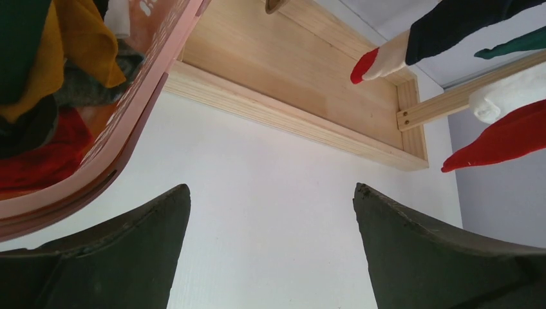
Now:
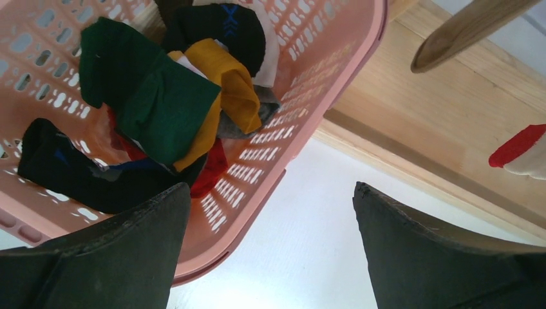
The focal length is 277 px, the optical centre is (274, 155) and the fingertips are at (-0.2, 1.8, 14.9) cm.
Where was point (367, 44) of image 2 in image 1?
out of view
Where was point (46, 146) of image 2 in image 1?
out of view
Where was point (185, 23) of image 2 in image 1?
out of view
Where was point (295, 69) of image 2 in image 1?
[152, 27]
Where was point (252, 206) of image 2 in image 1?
[130, 119]
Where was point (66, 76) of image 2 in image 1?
out of view
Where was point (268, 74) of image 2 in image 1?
[121, 21]
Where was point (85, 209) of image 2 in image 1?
out of view
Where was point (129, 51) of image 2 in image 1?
out of view
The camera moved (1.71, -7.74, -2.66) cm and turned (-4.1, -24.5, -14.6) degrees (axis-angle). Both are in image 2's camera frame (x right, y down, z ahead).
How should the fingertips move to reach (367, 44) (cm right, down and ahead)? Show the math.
Match in image 1: out of view, so can't triangulate
Depth ≈ 21.4 cm
Right of the camera = (x - centre x) · depth / focal length = (367 - 274) · 21.4 / 277 = 7.2 cm
Down from the camera = (y - centre y) · depth / focal length = (44 - 155) · 21.4 / 277 = -8.6 cm
From the fingertips = (right, down, depth) - fingertips = (7.2, -8.6, 21.4) - (-0.2, 1.8, 14.9) = (7.4, -10.4, 6.5) cm
Between the fingers? no
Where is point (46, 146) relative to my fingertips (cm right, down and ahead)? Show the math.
Match in image 1: out of view, so can't triangulate
Depth ≈ 18.0 cm
Right of the camera ≈ -15.0 cm
Down from the camera ≈ -0.6 cm
From the fingertips = (right, down, depth) - fingertips = (-15.0, -0.6, 18.0) - (-0.2, 1.8, 14.9) = (-14.8, -2.4, 3.1) cm
Between the fingers? no
